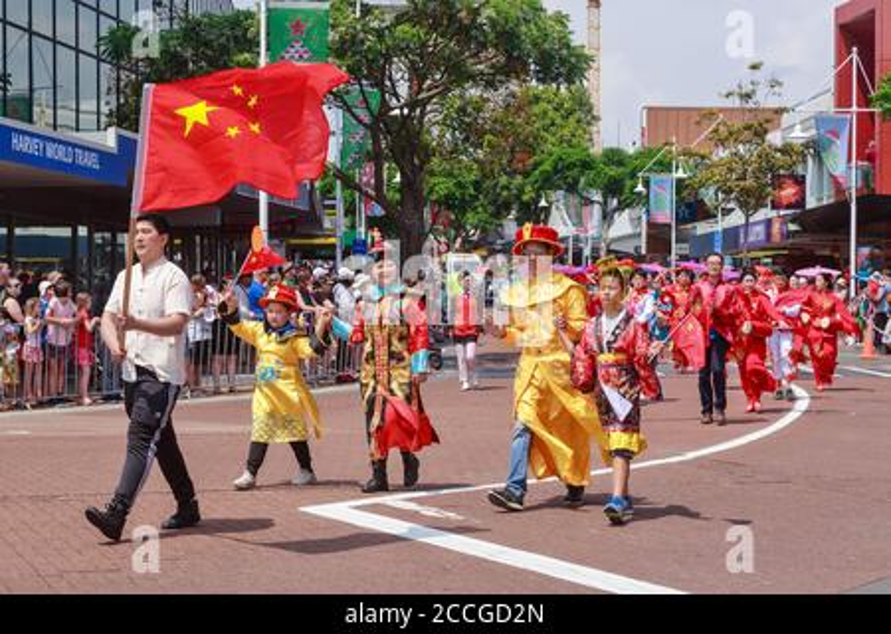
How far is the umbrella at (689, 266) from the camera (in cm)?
1765.6
